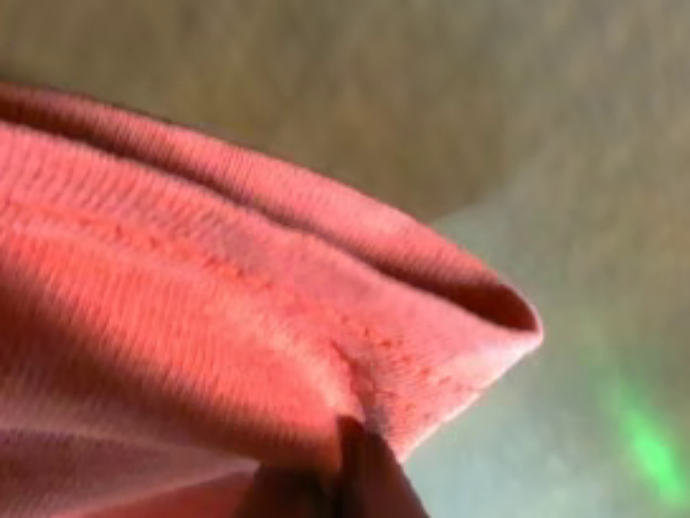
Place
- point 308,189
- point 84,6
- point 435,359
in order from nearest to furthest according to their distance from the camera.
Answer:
point 84,6
point 308,189
point 435,359

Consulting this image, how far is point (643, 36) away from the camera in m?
0.075

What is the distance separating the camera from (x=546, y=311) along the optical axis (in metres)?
0.111

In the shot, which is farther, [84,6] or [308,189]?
[308,189]

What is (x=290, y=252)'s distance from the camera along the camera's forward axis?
8.4cm

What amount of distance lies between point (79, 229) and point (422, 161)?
0.034 meters

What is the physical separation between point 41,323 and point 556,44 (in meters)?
0.057

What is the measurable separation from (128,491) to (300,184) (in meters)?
0.053

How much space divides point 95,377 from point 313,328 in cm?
2.5

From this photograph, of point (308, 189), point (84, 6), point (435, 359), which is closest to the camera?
point (84, 6)

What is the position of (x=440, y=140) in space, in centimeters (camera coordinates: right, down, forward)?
(0.9, -1.1, 8.0)

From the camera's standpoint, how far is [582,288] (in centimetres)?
10.8

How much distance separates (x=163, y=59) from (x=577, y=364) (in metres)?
0.085

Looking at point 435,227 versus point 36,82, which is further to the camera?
point 435,227

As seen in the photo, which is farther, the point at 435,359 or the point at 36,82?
the point at 435,359

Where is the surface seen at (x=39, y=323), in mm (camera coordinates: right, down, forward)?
(-31, 7, 84)

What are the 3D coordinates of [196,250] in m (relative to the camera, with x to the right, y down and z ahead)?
(-0.015, -0.001, 0.082)

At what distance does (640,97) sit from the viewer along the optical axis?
82 mm

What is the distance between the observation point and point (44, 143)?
6.7cm

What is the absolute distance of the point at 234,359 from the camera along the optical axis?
0.306ft

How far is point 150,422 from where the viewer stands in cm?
9.5

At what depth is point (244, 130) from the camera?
0.241 ft
